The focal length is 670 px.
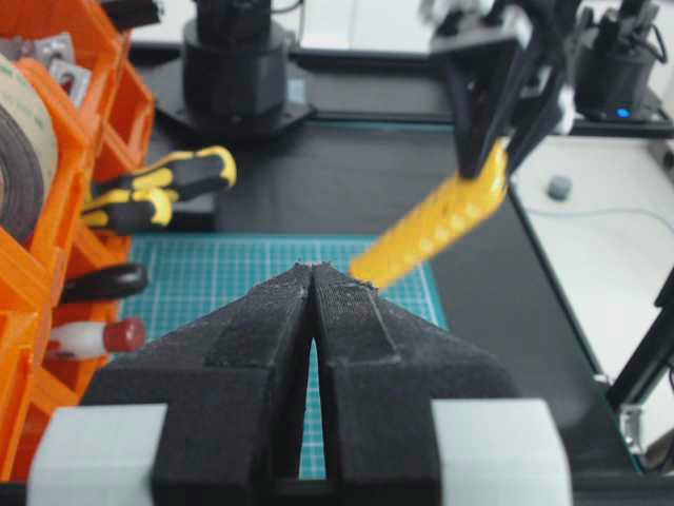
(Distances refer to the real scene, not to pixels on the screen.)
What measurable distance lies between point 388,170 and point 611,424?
0.362m

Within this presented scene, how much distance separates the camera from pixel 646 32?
821 mm

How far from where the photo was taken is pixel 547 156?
7.463ft

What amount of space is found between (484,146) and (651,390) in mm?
282

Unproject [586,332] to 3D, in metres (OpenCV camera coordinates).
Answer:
(0.240, 0.077, 0.613)

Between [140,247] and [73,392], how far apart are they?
32.0cm

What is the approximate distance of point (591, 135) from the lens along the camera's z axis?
86.5 cm

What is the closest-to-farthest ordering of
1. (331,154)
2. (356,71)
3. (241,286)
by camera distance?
(241,286) → (331,154) → (356,71)

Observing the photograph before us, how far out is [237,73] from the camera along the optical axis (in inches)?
29.48

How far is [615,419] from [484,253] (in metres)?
0.206

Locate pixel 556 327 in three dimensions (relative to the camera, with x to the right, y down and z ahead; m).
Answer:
(0.213, 0.072, 0.613)

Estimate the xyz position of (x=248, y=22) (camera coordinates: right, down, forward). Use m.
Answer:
(-0.083, -0.245, 0.726)

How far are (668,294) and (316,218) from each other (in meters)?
0.338

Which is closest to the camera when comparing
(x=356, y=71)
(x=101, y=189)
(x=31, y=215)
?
(x=31, y=215)

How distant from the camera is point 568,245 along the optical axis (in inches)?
76.38

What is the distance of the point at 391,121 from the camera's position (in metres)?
0.833

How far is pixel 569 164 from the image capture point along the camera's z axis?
2254 millimetres

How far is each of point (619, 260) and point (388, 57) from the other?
1.254 meters

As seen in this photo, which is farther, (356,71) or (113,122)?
(356,71)

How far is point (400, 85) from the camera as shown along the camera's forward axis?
925 millimetres

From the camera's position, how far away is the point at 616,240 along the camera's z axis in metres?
1.977

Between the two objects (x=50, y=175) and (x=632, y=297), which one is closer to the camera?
(x=50, y=175)

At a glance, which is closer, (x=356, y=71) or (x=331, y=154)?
(x=331, y=154)
